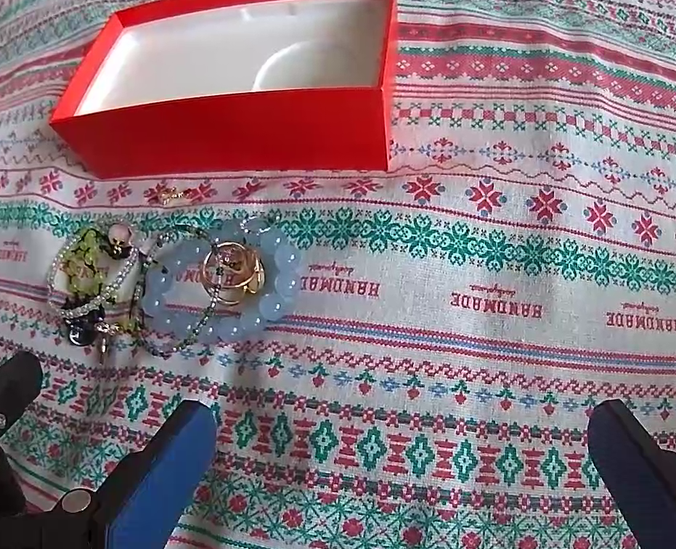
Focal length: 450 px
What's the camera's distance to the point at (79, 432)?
187 mm.

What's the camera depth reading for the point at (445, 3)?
262 mm.

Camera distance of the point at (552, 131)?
214 mm.

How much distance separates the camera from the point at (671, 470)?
60 mm.

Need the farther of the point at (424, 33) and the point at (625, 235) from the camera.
The point at (424, 33).

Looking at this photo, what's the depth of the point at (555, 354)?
178 mm.

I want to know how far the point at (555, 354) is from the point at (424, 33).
216 mm.

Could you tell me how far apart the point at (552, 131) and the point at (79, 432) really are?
293 mm.

